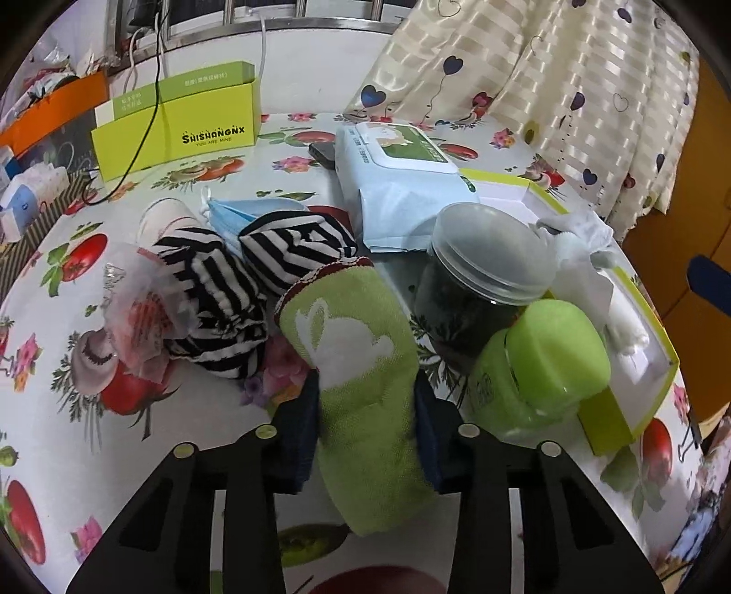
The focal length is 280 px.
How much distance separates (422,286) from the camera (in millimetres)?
160

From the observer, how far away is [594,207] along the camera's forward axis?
1.944 feet

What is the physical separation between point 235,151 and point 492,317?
1.226ft

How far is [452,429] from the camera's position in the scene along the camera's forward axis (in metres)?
0.079

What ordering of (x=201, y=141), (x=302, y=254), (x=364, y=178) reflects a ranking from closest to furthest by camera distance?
(x=302, y=254)
(x=364, y=178)
(x=201, y=141)

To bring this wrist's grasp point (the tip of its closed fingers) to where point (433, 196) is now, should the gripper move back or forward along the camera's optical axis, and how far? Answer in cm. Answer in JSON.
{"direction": "forward", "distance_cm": 3.4}

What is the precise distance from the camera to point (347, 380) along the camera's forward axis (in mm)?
99

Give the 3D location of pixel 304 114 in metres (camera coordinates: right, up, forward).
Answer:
(-0.114, 0.374, 0.447)

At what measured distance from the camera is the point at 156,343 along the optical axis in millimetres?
101

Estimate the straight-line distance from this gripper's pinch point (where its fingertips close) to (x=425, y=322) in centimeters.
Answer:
5.6

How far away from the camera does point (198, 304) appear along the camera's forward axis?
11.2cm

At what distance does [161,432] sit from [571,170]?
0.943 metres

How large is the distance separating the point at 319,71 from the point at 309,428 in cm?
57.5

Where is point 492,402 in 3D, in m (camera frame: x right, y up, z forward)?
(0.057, -0.043, 0.111)

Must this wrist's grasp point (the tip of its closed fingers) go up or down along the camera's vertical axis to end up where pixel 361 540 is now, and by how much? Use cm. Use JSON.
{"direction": "down", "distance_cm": 6.4}

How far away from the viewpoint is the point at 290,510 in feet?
0.308

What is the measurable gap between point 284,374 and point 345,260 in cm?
6.4

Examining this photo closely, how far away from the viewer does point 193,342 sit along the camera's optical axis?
0.114 metres

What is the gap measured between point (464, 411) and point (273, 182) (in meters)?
0.262

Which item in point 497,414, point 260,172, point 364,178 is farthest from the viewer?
point 260,172

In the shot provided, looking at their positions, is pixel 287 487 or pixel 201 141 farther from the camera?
pixel 201 141

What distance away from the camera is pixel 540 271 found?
12.2cm

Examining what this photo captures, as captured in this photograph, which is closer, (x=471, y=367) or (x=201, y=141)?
(x=471, y=367)

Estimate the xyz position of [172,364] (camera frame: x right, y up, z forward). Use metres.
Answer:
(-0.106, -0.032, 0.127)

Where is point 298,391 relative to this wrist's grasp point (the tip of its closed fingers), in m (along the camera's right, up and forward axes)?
(-0.032, -0.006, 0.000)

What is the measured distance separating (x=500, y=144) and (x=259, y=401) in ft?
1.779

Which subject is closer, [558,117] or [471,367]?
[471,367]
